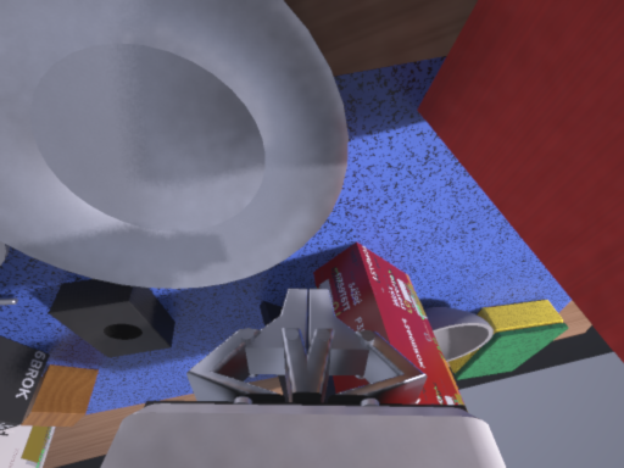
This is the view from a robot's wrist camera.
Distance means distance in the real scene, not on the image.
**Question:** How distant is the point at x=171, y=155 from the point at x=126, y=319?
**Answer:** 4.3 inches.

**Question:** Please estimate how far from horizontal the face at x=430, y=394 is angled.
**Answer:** 90°.

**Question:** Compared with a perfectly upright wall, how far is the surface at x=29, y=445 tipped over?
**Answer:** 1°.

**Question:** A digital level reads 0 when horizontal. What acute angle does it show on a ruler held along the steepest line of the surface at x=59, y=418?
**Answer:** 1°.

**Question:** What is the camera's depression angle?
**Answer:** 42°.

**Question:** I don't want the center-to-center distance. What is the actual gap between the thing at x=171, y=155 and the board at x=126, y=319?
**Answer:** 0.4 inches.

